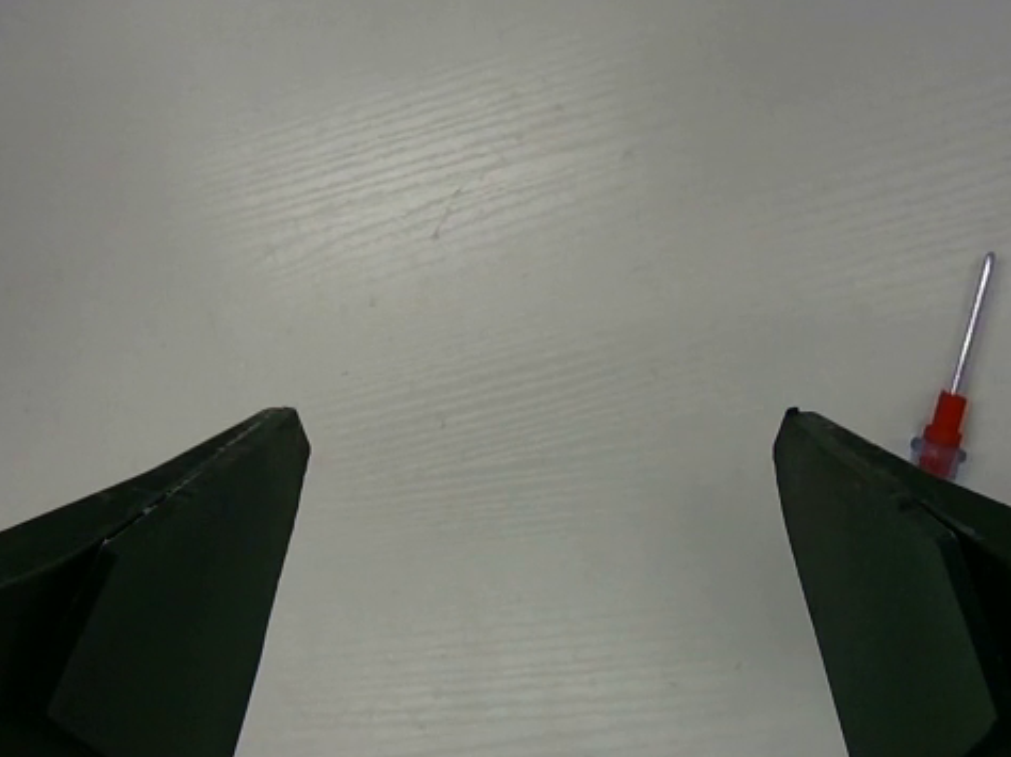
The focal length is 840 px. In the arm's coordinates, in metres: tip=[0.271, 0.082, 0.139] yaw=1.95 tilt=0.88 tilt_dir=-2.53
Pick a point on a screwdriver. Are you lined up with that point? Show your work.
Screwdriver: at (937, 453)
Where the gripper would land if it went straight down: (656, 371)
Gap right in the image ≈ 0.085 m
Gap up in the image ≈ -0.023 m
Image right, in the arm's axes = (cos(yaw), sin(yaw)) = (cos(1.95), sin(1.95)) = (-0.370, 0.929)
Image up, in the arm's axes = (-sin(yaw), cos(yaw)) = (-0.929, -0.370)
Move = gap right × image right + gap up × image up = 0.085 × (-0.370, 0.929) + (-0.023) × (-0.929, -0.370) = (-0.010, 0.087) m
New position = tip + move = (0.271, 0.082) + (-0.010, 0.087) = (0.261, 0.169) m
Distance to move = √((-0.010)² + 0.087²) = 0.088 m
Lined up (within 0.02 m)? 0.088 ≥ 0.02, so no
